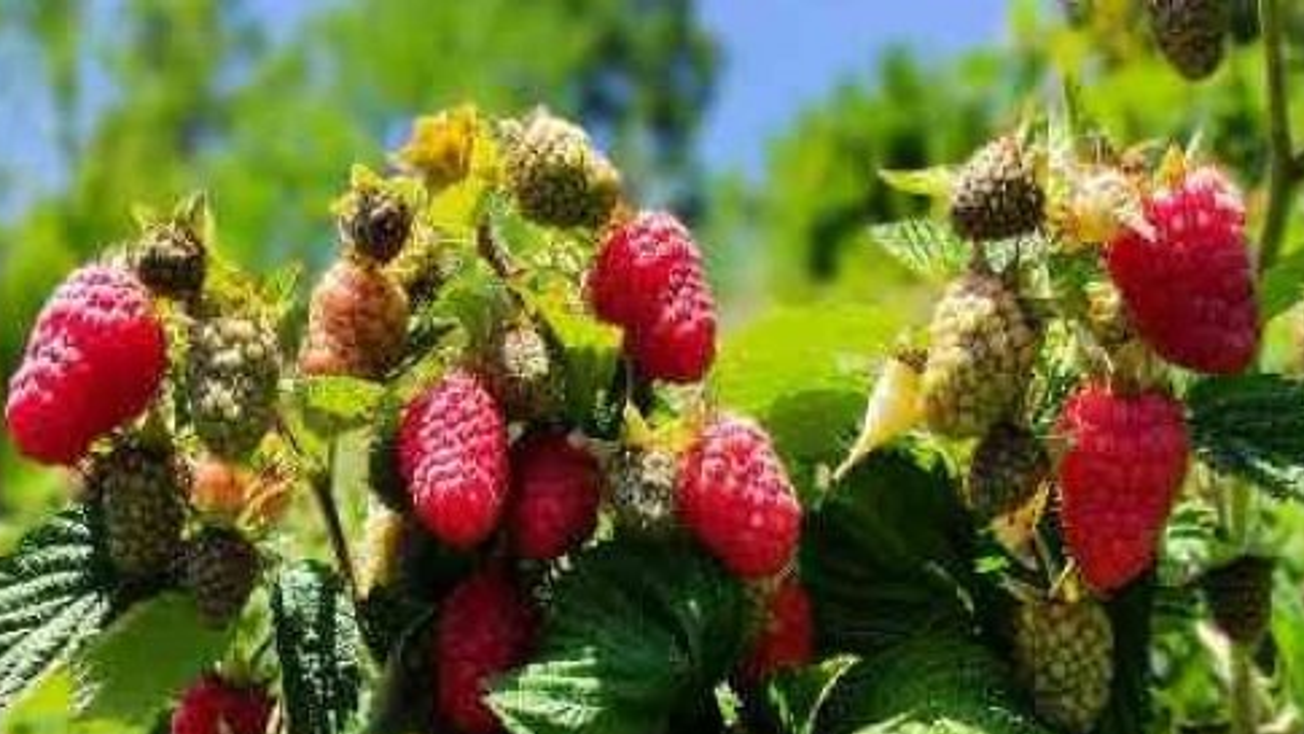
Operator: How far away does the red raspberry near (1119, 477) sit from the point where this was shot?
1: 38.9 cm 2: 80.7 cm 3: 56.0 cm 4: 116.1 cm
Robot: 3: 56.0 cm
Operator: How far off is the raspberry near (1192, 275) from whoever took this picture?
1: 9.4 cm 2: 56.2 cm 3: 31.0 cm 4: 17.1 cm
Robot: 2: 56.2 cm
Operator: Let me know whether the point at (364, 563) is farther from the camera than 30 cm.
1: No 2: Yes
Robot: 2: Yes
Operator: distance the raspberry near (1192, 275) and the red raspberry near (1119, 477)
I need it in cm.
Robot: 3.0 cm
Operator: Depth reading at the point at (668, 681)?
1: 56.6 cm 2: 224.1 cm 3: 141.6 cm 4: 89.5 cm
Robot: 1: 56.6 cm
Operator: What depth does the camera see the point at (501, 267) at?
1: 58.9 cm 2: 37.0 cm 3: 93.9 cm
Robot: 1: 58.9 cm
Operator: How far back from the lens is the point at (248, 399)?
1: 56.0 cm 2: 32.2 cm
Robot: 1: 56.0 cm
